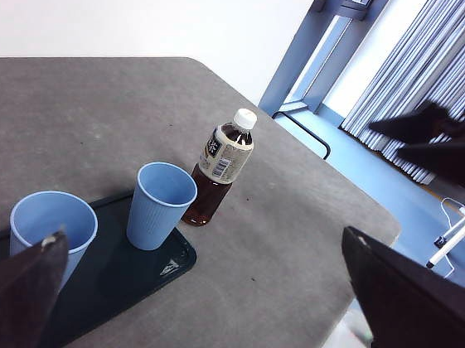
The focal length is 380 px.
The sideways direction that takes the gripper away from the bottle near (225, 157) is left.
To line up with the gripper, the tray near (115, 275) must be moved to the right in this image.
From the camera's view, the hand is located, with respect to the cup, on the right.
